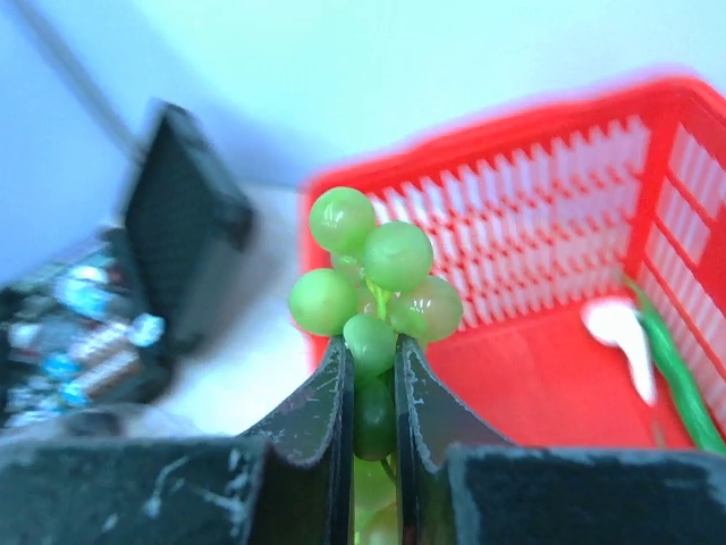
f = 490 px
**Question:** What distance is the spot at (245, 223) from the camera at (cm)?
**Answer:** I'd say 52.0 cm.

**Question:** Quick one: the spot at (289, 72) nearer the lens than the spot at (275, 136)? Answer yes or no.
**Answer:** Yes.

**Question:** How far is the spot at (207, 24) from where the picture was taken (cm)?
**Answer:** Roughly 66.4 cm.

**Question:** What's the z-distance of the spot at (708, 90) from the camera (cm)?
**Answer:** I'd estimate 34.5 cm.

